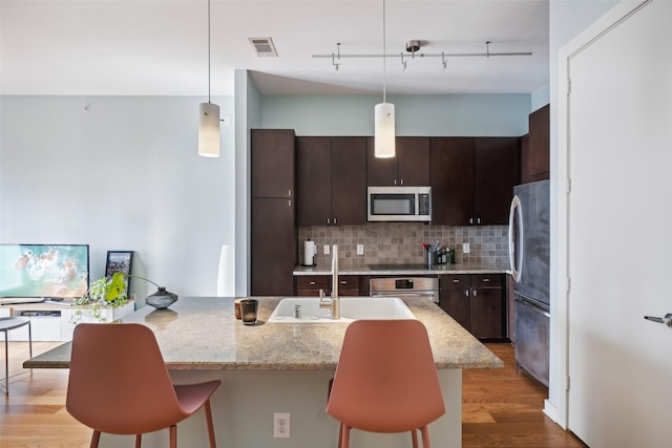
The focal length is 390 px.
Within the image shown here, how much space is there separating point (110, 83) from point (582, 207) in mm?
4549

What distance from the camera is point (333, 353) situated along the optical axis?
1.47 metres

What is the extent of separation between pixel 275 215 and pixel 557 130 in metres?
2.52

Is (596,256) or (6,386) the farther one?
(6,386)

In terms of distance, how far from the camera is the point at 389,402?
4.33 feet

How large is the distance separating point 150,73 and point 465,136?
11.2ft

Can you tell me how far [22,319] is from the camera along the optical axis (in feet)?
11.1

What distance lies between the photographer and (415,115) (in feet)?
15.0

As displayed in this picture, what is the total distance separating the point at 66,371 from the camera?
3.53 m

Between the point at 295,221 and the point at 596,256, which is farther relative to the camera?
the point at 295,221

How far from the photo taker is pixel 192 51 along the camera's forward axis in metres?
3.41

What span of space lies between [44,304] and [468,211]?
4.84m

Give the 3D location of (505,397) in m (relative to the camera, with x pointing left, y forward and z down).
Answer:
(-1.29, 2.93, 1.31)

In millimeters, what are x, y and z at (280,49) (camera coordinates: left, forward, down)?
(477, 3348, -1508)

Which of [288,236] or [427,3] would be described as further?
[288,236]

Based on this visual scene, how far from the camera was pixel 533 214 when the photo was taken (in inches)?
121

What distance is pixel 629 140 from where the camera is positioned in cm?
190

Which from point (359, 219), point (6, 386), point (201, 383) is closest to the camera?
point (201, 383)

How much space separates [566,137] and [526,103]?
8.07 feet

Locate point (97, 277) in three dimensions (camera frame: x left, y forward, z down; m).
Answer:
(2.83, 4.58, 0.63)

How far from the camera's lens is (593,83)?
217cm

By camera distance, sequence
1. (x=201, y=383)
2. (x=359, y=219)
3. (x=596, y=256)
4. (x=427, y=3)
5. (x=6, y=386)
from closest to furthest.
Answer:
(x=201, y=383) → (x=596, y=256) → (x=427, y=3) → (x=6, y=386) → (x=359, y=219)

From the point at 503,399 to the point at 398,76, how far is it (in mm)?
3059
